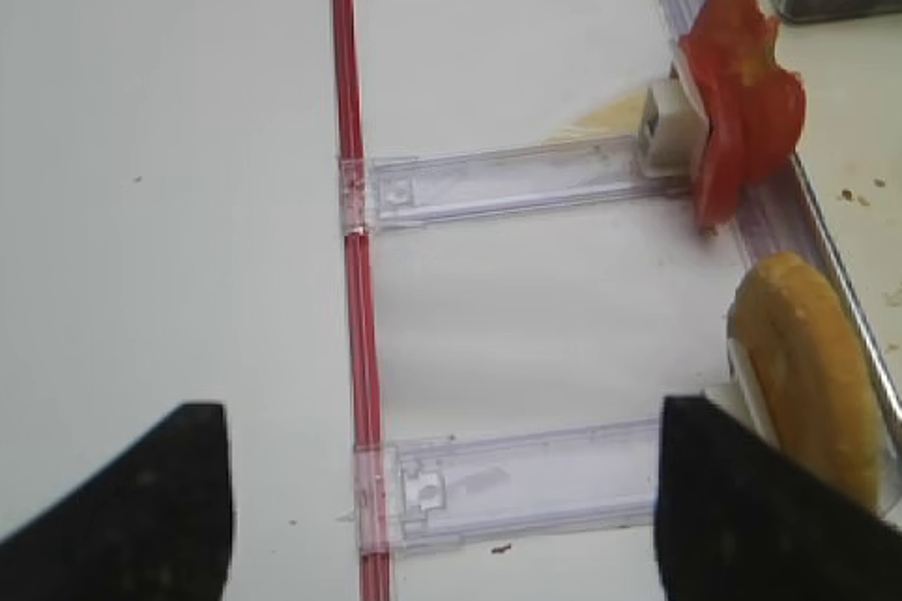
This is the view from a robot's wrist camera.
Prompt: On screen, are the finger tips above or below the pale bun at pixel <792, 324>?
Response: below

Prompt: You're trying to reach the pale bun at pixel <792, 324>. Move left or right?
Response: right

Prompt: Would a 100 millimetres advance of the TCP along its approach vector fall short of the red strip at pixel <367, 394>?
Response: yes

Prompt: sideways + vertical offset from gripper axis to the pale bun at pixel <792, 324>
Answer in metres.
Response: 0.102 metres right; 0.045 metres down

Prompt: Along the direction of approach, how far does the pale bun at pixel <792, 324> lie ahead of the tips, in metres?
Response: about 0.135 metres

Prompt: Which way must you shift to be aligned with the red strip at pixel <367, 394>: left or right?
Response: left

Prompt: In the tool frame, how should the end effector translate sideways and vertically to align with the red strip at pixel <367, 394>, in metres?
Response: 0.026 metres left; 0.111 metres down

